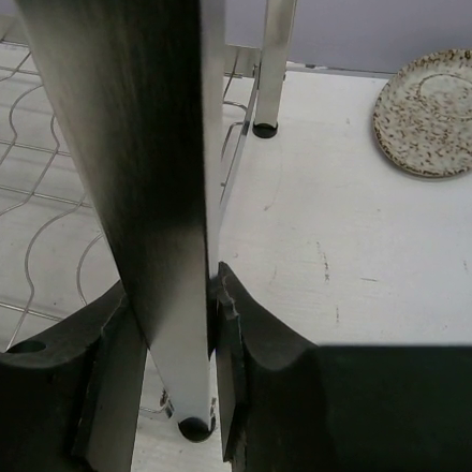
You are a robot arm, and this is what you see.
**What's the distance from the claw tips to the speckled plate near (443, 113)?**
14.4 inches

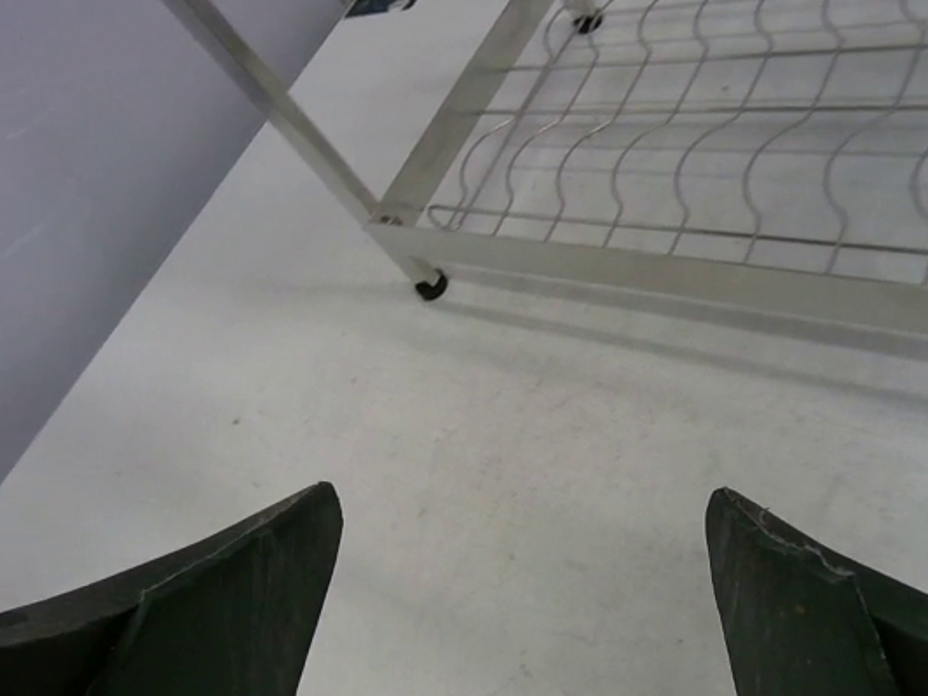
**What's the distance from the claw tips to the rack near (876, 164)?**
12.6 inches

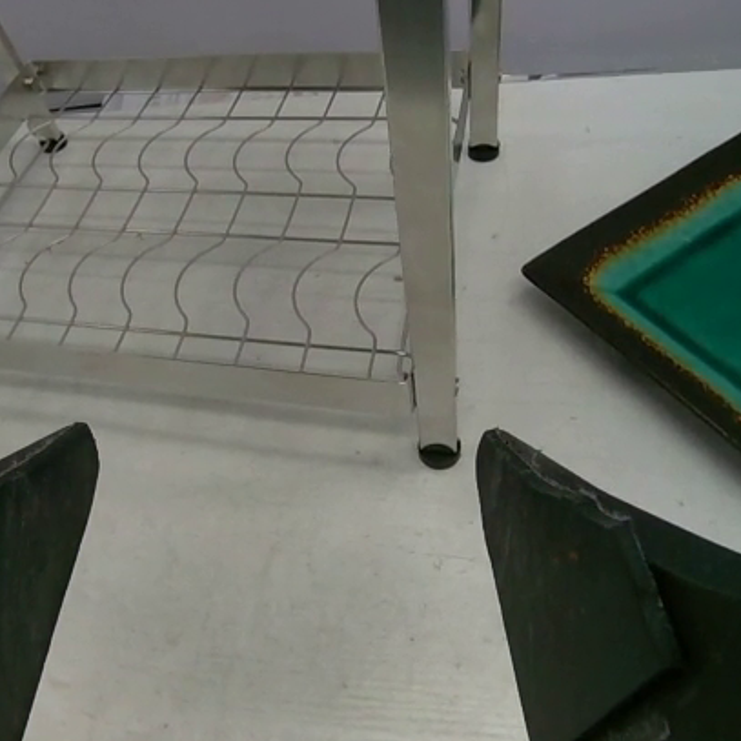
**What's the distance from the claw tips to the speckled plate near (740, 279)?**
14.9 inches

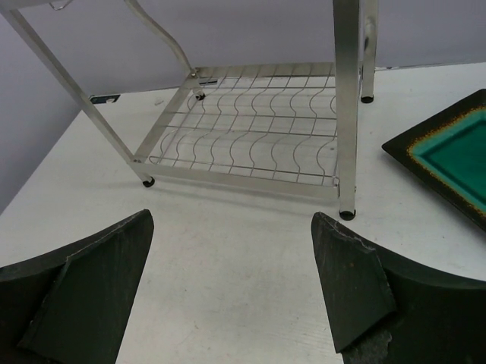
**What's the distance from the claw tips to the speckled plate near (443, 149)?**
17.3 inches

